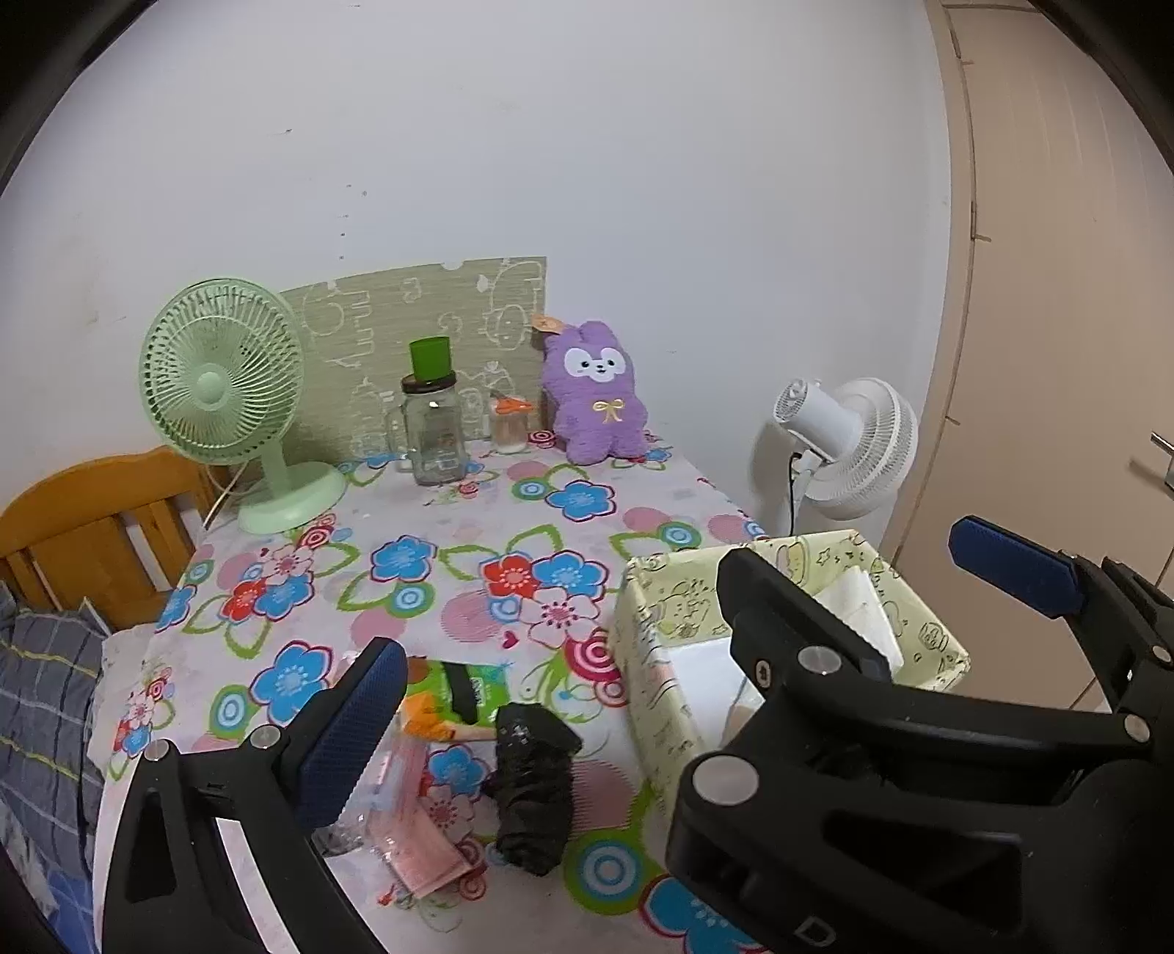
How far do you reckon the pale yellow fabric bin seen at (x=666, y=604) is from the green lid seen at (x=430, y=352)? approx 398 millimeters
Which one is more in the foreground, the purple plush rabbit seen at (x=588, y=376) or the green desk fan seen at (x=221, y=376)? The green desk fan.
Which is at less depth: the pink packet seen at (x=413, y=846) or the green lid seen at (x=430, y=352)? The pink packet, I think.
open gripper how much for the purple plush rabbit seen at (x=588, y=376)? About 115 millimeters.
